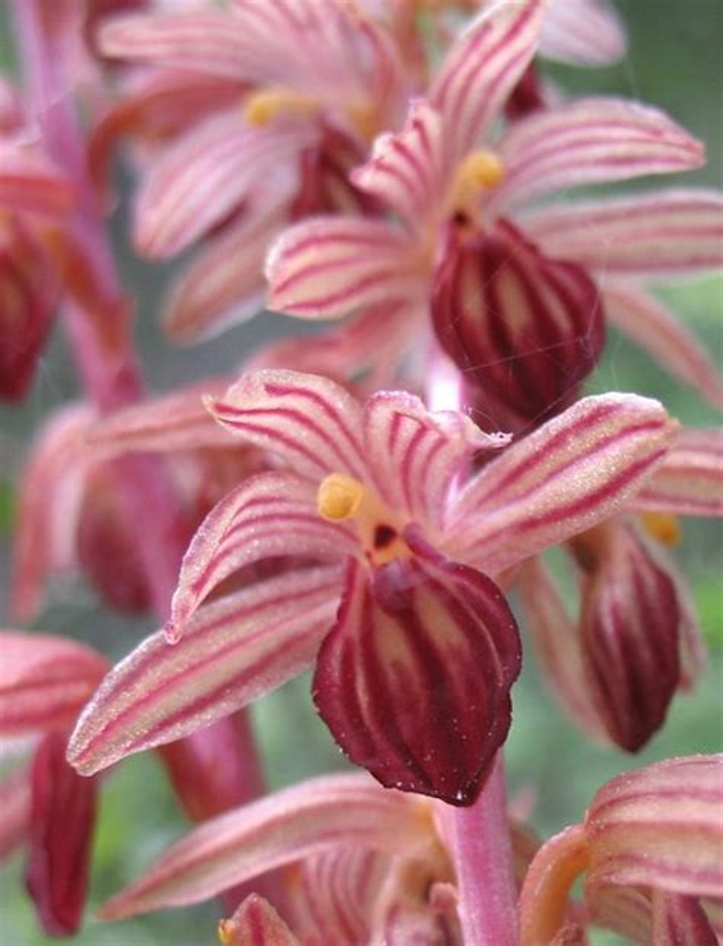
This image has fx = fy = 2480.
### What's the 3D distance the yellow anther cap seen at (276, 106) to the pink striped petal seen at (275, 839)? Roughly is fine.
4 cm

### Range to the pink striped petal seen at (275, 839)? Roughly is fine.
11 cm

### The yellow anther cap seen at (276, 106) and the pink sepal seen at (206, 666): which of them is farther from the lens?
the yellow anther cap

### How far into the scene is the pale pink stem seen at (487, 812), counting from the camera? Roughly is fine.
10 cm

